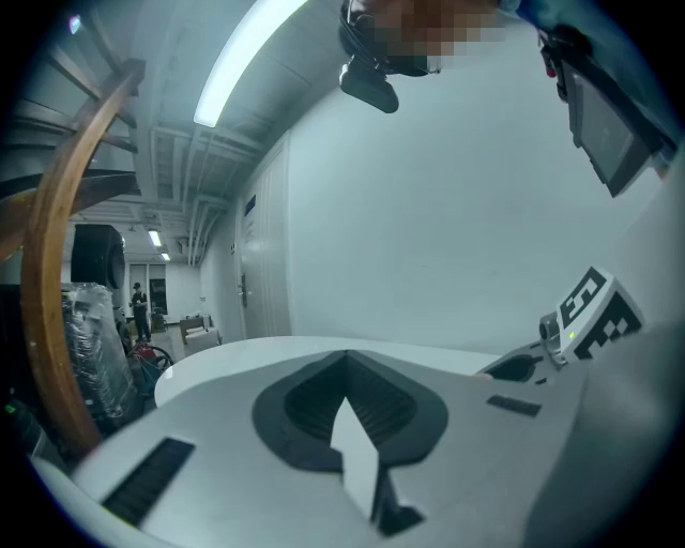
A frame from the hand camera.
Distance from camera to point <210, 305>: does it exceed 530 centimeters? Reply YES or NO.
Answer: NO
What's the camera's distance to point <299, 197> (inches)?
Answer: 32.9 inches
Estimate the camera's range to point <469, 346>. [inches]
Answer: 14.7 inches
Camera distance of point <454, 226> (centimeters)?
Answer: 39.3 centimeters
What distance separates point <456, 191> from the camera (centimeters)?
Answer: 37.6 centimeters
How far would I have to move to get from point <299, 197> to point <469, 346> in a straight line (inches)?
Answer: 39.0 inches
